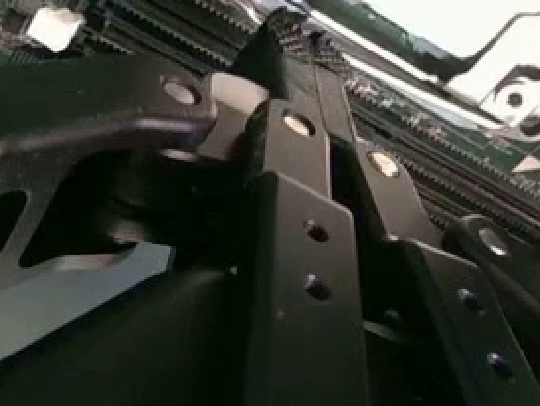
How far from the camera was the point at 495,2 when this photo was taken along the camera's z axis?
0.16 m

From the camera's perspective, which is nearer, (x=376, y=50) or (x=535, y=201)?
(x=376, y=50)

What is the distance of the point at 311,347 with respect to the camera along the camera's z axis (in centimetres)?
7.6

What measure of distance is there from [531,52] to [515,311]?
0.08m

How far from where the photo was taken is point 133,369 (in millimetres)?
73

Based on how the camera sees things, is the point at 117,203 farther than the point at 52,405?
Yes

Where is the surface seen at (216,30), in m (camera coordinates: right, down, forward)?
(-0.012, -0.038, 0.169)

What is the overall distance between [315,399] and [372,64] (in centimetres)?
11.6

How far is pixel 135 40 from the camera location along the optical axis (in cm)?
16.8

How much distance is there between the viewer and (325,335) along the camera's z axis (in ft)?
0.26

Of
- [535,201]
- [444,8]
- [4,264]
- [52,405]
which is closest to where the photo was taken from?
[52,405]

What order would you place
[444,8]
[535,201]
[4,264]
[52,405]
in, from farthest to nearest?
[535,201], [444,8], [4,264], [52,405]

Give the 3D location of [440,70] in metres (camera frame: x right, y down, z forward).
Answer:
(0.037, -0.029, 0.172)

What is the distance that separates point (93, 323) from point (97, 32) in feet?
0.34

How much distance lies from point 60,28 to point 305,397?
107mm

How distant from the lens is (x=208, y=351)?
3.11 inches

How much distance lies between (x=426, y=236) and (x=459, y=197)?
9.1 cm

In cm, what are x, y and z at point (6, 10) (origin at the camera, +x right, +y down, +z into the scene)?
(-5.8, -4.2, 16.8)

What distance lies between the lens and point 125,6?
0.16m

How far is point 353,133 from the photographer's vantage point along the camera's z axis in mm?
131

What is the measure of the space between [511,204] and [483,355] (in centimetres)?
12.0

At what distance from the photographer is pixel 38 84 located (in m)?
0.10

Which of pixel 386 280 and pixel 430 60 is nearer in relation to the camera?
pixel 386 280
